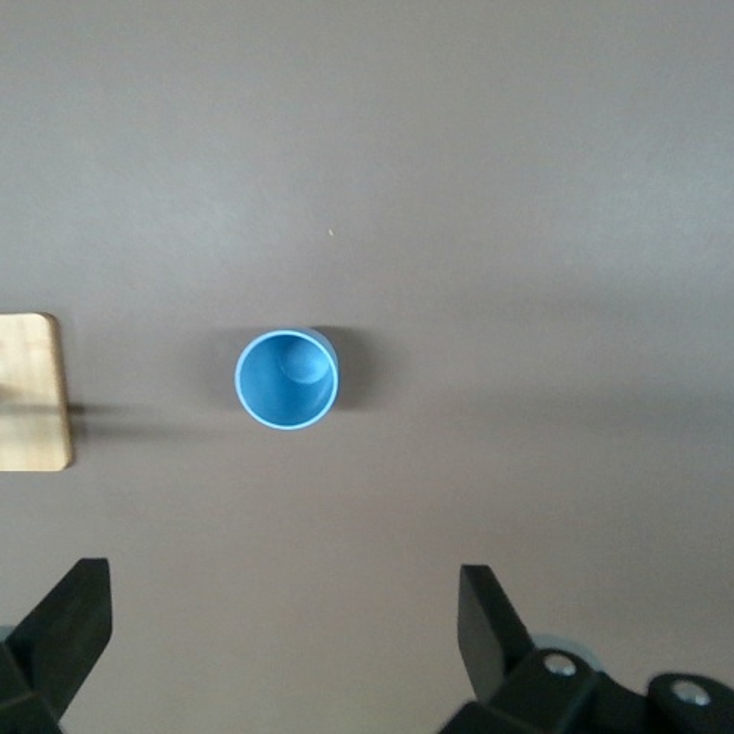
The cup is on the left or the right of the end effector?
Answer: left
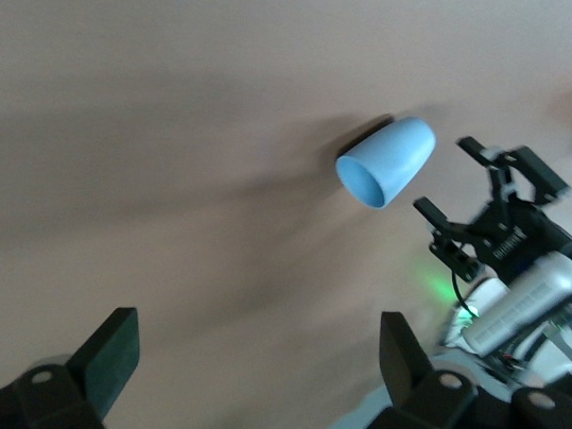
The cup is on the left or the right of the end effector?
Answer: right
